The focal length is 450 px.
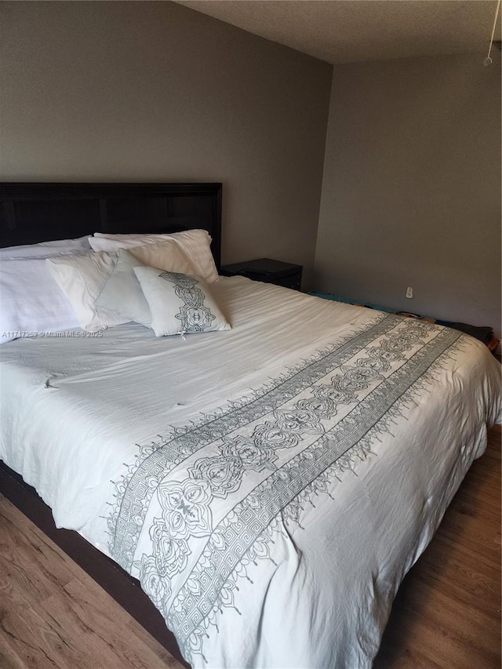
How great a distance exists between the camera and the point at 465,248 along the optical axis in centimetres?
395

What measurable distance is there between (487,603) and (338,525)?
3.28 feet

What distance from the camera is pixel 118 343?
6.70 ft

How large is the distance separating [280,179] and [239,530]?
3.56m

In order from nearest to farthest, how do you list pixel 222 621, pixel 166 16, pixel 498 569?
pixel 222 621 → pixel 498 569 → pixel 166 16

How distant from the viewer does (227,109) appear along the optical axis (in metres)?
3.38

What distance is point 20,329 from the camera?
1998 mm

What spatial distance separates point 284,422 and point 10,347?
1229mm

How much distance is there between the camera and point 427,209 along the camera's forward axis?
405cm

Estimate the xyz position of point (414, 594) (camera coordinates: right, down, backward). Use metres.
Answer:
(0.62, 0.99, -1.72)

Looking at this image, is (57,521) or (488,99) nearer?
(57,521)

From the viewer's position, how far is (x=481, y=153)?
3.68 m

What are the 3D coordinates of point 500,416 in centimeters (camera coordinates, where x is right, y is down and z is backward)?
(128, 42, -233)

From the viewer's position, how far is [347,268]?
4.70 m

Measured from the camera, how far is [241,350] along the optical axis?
2.06m

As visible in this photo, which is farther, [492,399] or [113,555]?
[492,399]

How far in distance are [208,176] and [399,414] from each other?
97.7 inches

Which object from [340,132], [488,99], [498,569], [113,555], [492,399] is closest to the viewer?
[113,555]

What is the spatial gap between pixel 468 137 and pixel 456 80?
0.46 m

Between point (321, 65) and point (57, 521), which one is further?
point (321, 65)

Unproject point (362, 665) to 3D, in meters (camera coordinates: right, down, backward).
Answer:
(0.29, 0.85, -1.15)

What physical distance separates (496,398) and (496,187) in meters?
2.21

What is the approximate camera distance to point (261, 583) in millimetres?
1021
